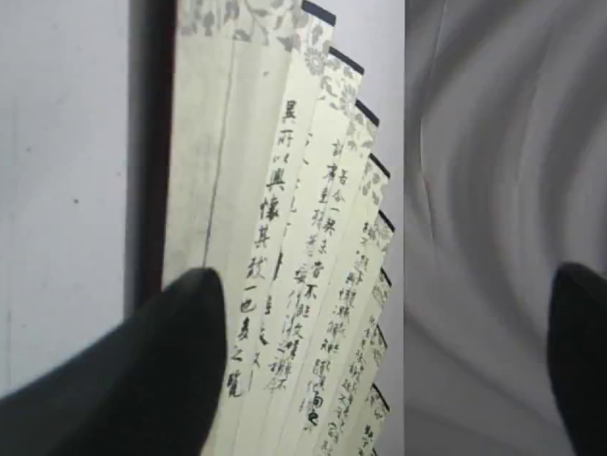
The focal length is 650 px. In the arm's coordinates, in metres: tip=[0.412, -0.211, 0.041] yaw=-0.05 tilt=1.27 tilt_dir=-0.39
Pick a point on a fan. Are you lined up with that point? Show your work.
Fan: pixel (278, 221)
Going straight down, the gripper lands at: (57, 229)
Offset right in the picture ≈ 0.089 m
Offset up in the picture ≈ -0.080 m
Picture right, in the arm's axes = (cos(yaw), sin(yaw)) = (cos(-0.05), sin(-0.05)) = (0.999, -0.050)
Picture up, in the arm's axes = (-sin(yaw), cos(yaw)) = (0.050, 0.999)
Move = offset right × picture right + offset up × picture up = 0.089 × (0.999, -0.050) + (-0.080) × (0.050, 0.999) = (0.085, -0.084) m
Target = tip + move = (0.412, -0.211) + (0.085, -0.084) = (0.497, -0.295) m
Distance to move = √(0.085² + (-0.084)²) = 0.120 m
Lined up (within 0.02 m)? 0.120 ≥ 0.02, so no
